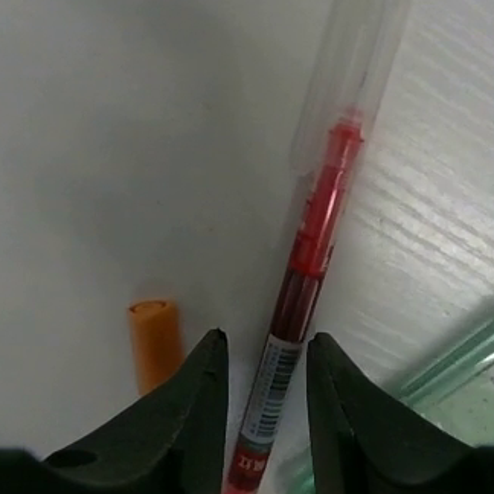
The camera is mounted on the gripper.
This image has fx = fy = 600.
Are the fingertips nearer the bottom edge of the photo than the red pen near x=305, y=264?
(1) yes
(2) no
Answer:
(1)
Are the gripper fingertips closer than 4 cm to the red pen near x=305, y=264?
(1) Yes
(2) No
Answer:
(1)
